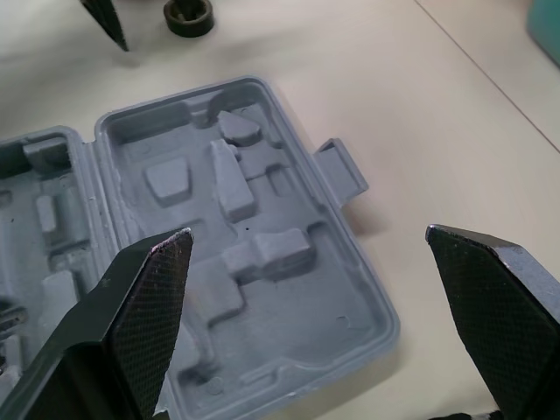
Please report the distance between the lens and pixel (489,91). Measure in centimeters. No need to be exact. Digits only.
28
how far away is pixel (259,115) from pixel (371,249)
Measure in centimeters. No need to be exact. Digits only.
12
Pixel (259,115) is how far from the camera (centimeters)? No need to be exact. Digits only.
25
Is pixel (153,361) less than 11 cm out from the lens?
yes
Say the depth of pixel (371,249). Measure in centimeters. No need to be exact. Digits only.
21
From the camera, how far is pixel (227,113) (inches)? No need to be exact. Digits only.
10
